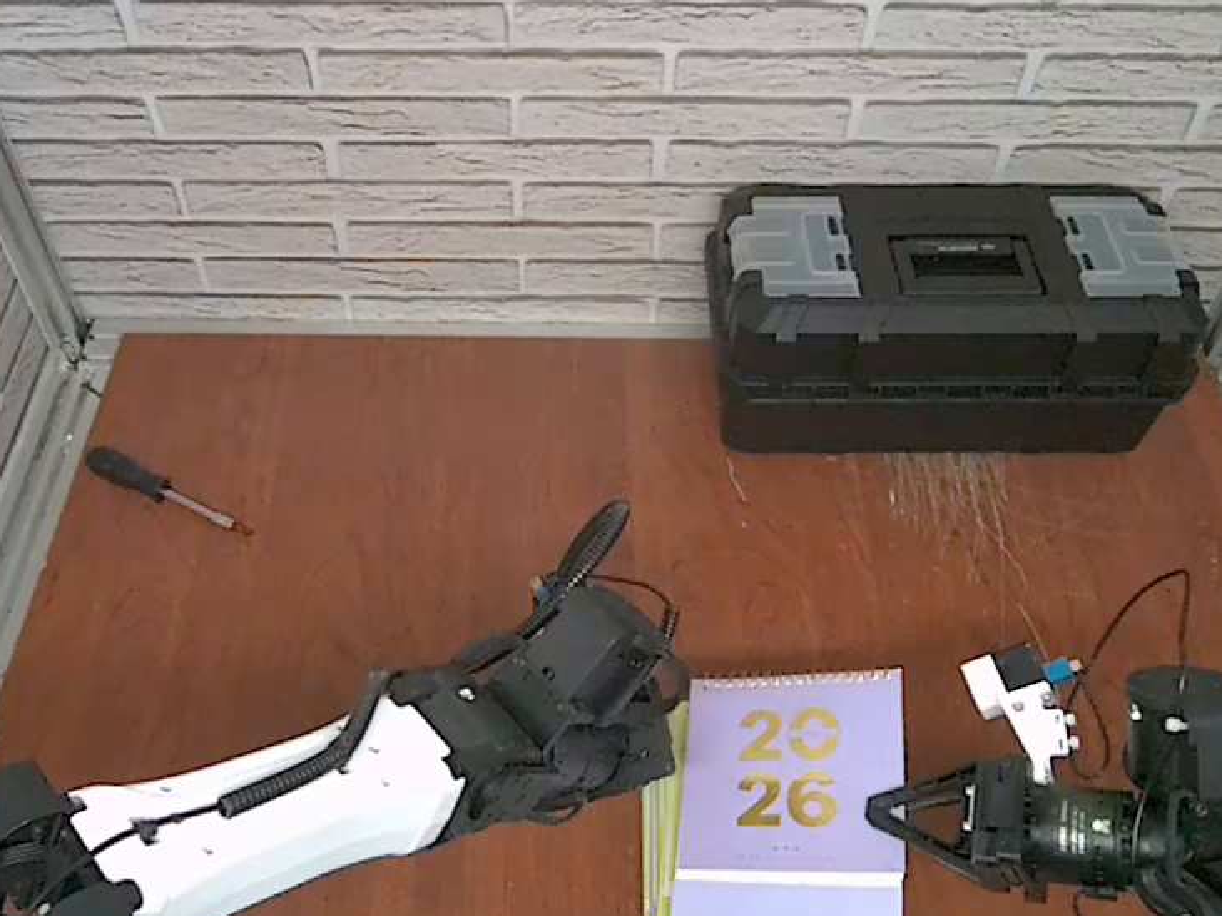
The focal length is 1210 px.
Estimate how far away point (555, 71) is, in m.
1.057
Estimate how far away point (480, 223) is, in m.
1.178
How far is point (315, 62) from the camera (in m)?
1.047
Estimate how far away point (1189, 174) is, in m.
1.140
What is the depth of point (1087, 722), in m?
0.744
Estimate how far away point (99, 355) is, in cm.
123.8
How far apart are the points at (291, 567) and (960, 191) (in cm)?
70.7
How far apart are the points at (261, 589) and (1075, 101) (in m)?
0.837
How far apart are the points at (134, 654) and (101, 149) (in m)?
0.465
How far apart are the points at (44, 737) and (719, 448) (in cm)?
62.7
